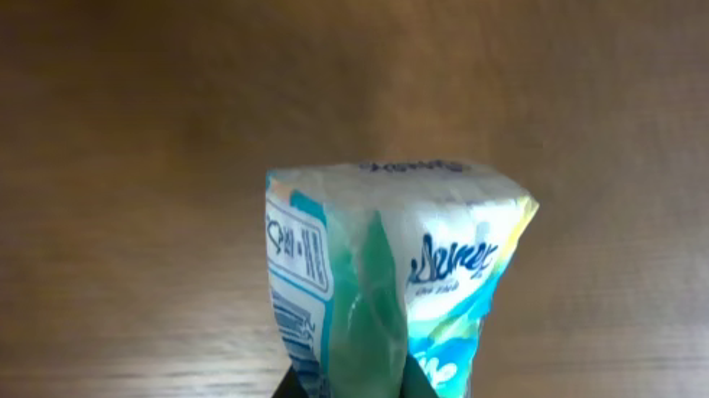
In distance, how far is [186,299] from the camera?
0.182 metres

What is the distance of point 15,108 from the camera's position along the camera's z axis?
0.172 meters

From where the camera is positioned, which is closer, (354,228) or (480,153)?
(354,228)

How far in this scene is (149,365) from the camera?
200mm

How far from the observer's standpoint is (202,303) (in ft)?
0.593

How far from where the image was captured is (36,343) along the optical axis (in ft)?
0.699

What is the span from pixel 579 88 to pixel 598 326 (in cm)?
7.4

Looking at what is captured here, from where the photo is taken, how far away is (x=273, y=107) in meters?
0.148

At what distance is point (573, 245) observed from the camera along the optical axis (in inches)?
5.44

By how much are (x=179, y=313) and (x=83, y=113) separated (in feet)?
0.271

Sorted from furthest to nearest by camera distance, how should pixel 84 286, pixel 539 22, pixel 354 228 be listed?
pixel 84 286
pixel 539 22
pixel 354 228

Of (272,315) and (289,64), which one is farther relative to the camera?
(272,315)

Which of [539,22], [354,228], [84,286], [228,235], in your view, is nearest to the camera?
[354,228]

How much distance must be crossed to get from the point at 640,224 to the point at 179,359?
177 mm

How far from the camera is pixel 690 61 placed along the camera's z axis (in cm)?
11.6

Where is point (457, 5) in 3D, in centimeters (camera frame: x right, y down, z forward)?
(2.7, -5.1, 12.6)

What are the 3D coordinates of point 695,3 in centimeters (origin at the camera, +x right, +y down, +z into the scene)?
(8.2, -4.7, 11.3)

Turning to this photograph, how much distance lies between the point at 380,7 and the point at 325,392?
0.335ft

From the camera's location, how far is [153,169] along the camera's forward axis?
0.166 meters

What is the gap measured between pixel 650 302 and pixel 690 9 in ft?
0.266

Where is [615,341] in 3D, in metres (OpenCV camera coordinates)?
(0.083, 0.045, 0.145)

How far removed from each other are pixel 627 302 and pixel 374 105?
0.097 meters

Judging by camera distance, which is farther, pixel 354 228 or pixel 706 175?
pixel 706 175
